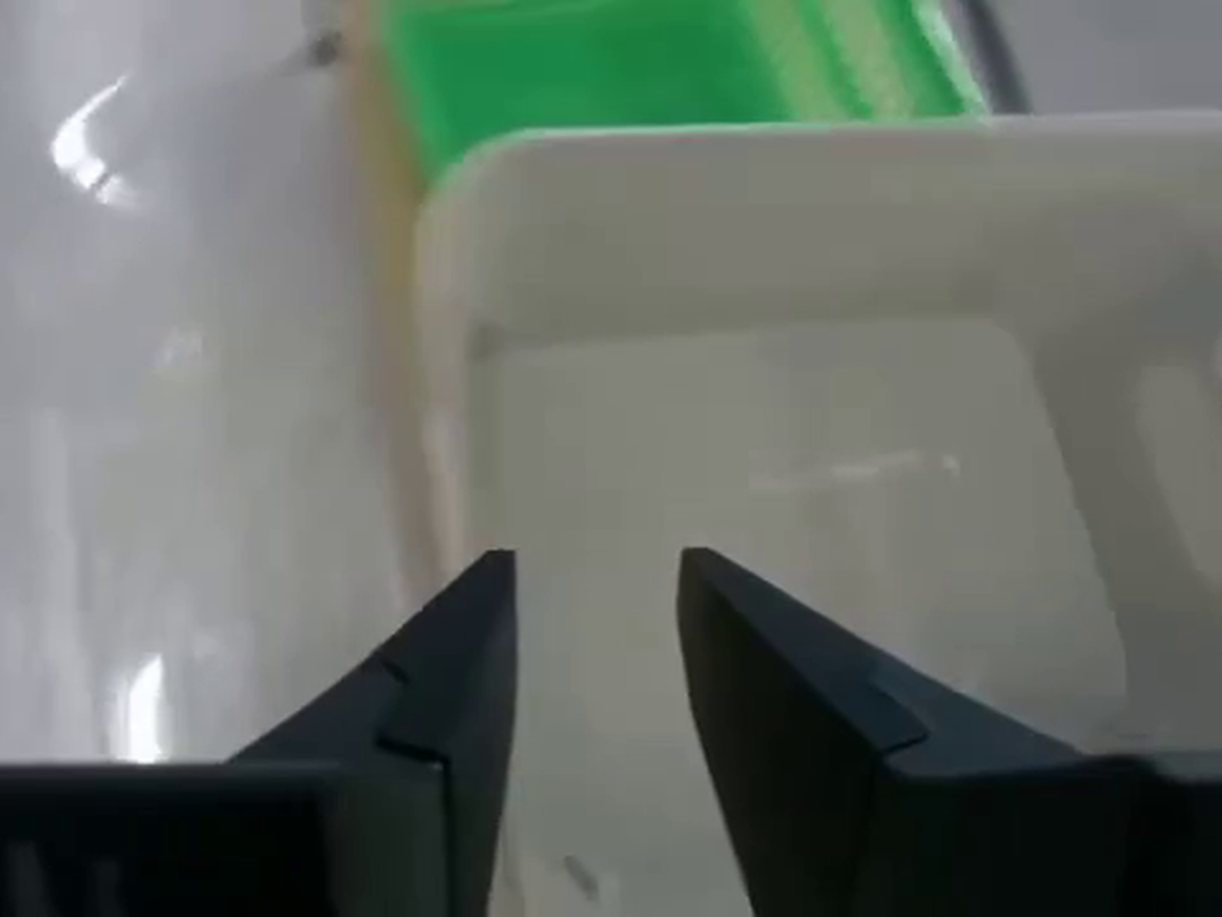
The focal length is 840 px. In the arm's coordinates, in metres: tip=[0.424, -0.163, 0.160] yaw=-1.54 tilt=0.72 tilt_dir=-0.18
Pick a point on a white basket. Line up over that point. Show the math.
White basket: pixel (933, 360)
Going straight down, the gripper lands at: (479, 696)
Offset right in the picture: about 0.147 m
Offset up in the picture: about 0.110 m
Picture right, in the arm's axes = (cos(yaw), sin(yaw)) = (cos(-1.54), sin(-1.54)) = (0.031, -1.000)
Picture up, in the arm's axes = (-sin(yaw), cos(yaw)) = (1.000, 0.031)
Move = offset right * picture right + offset up * picture up = 0.147 * (0.031, -1.000) + 0.110 * (1.000, 0.031) = (0.115, -0.144) m
New position = tip + move = (0.424, -0.163) + (0.115, -0.144) = (0.539, -0.307) m
Length of the move = sqrt(0.115^2 + (-0.144)^2) = 0.184 m
Lined up before moving (within 0.02 m)? 0.184 >= 0.02, so no
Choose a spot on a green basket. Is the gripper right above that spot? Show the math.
Green basket: pixel (507, 64)
Going straight down, the gripper lands at: (479, 696)
Offset right in the picture: about -0.003 m
Offset up in the picture: about 0.201 m
Picture right, in the arm's axes = (cos(yaw), sin(yaw)) = (cos(-1.54), sin(-1.54)) = (0.031, -1.000)
Picture up, in the arm's axes = (-sin(yaw), cos(yaw)) = (1.000, 0.031)
Move = offset right * picture right + offset up * picture up = -0.003 * (0.031, -1.000) + 0.201 * (1.000, 0.031) = (0.201, 0.009) m
New position = tip + move = (0.424, -0.163) + (0.201, 0.009) = (0.625, -0.154) m
Length of the move = sqrt(0.201^2 + 0.009^2) = 0.201 m
Lined up (within 0.02 m)? 0.201 >= 0.02, so no
